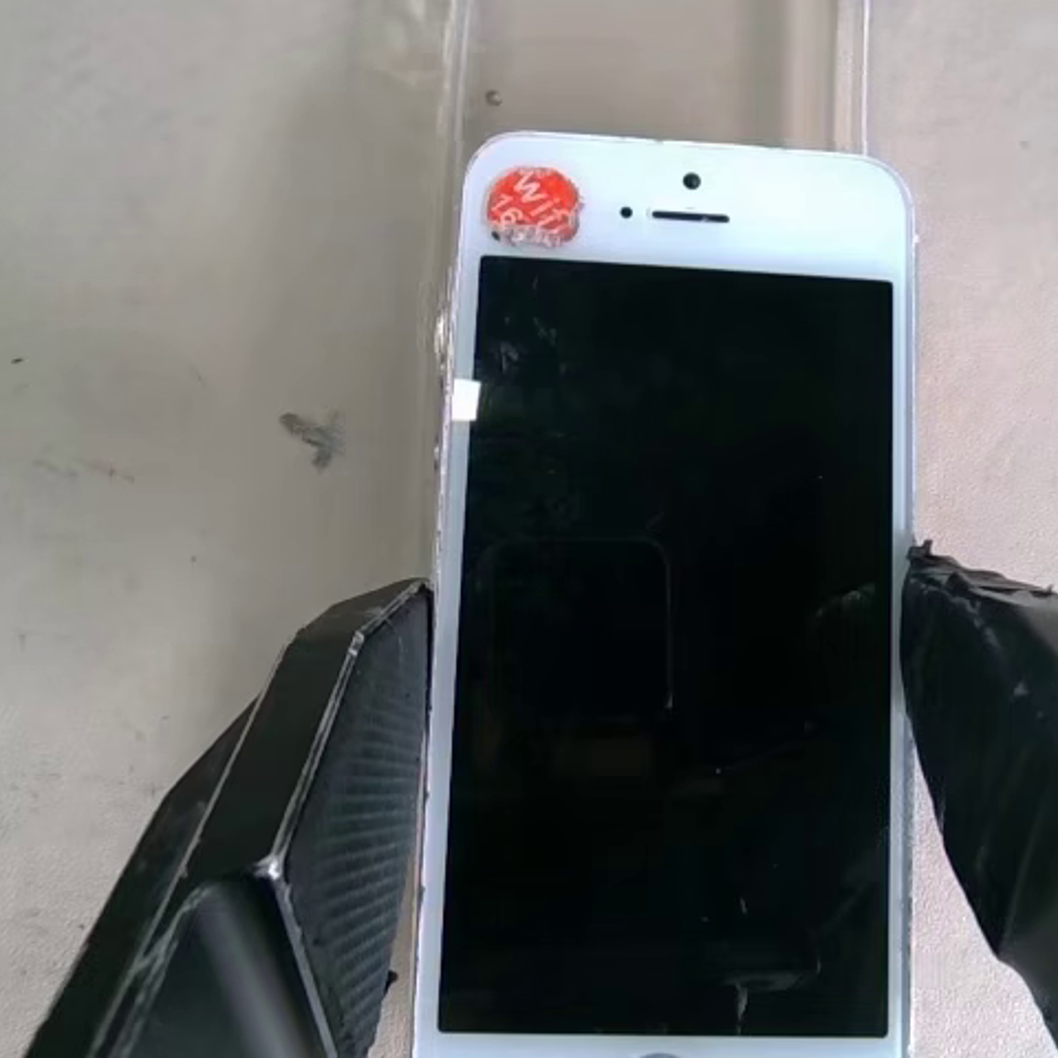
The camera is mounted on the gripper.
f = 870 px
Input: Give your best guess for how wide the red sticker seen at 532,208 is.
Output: My estimate is 1.1 cm.
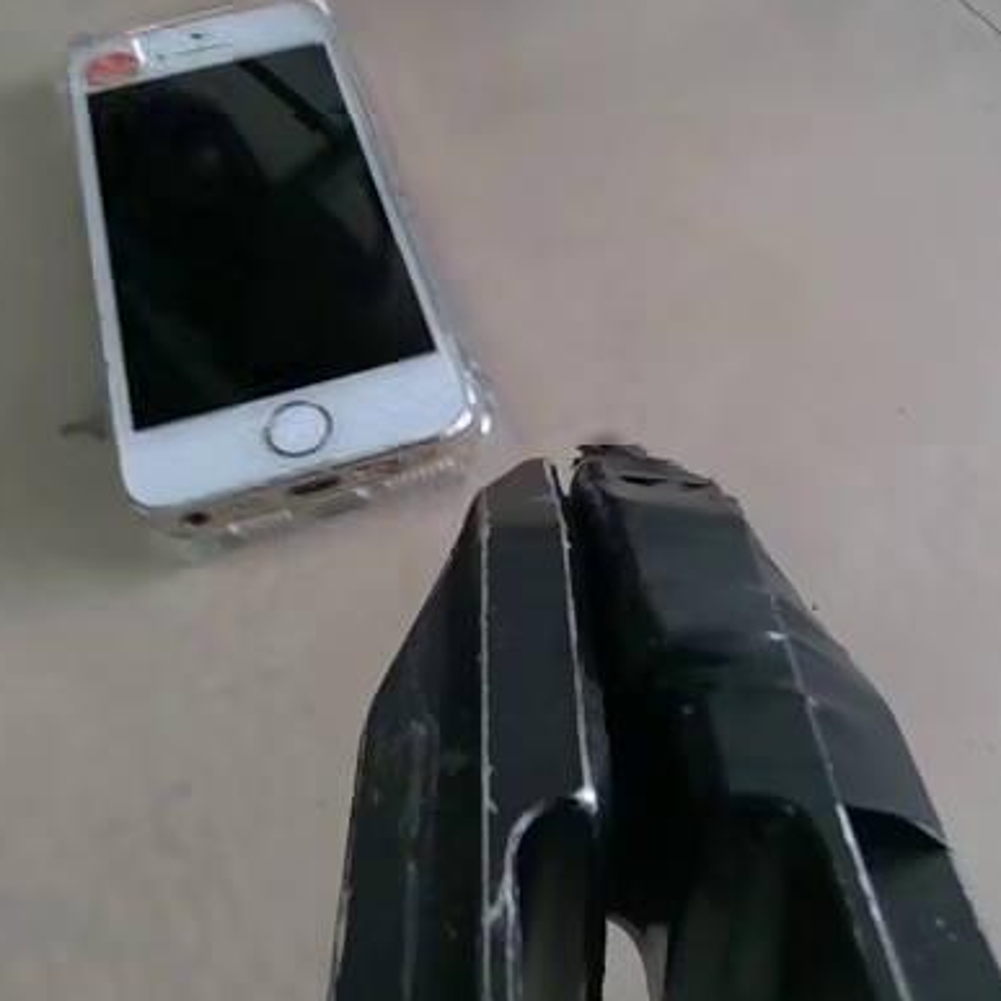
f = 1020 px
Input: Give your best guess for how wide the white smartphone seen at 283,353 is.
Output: My estimate is 5.6 cm.
